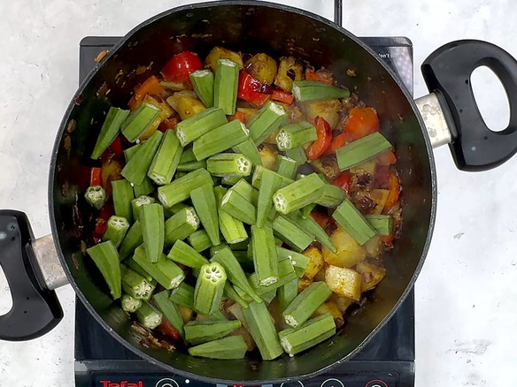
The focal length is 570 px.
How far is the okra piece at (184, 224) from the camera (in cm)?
45.9
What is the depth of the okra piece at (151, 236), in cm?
45.0
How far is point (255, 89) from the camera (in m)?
0.484
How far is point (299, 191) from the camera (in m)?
0.452
